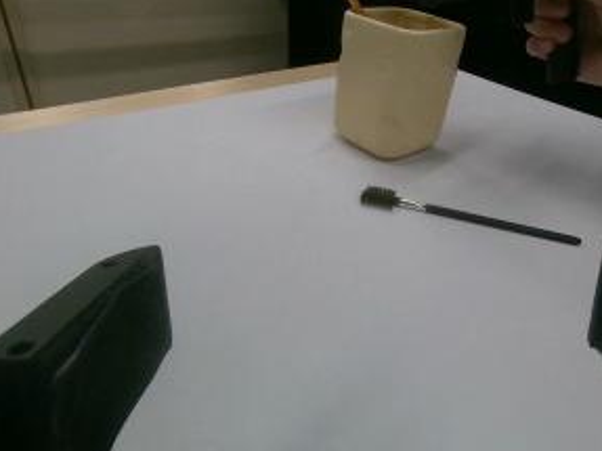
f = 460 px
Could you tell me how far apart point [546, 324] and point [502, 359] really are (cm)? 4.4 cm
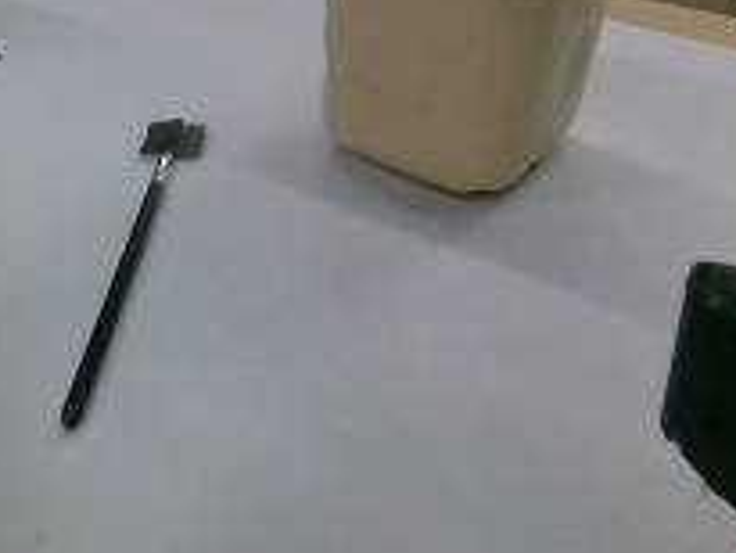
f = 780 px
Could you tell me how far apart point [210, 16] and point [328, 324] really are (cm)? 24.9 cm
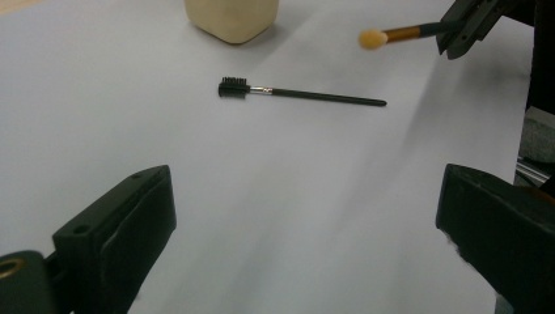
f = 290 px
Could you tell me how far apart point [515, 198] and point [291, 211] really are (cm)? 14.7 cm
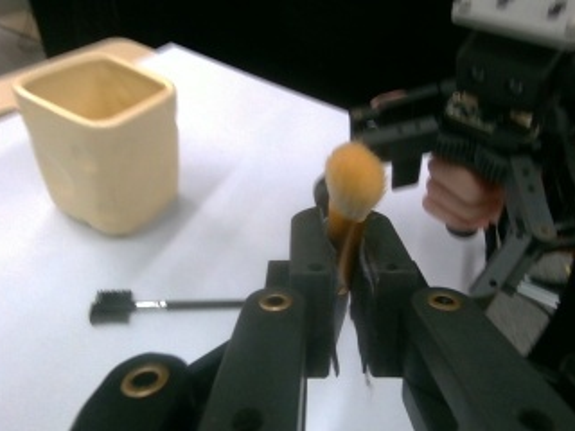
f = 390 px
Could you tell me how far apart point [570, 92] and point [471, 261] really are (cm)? 21.2 cm
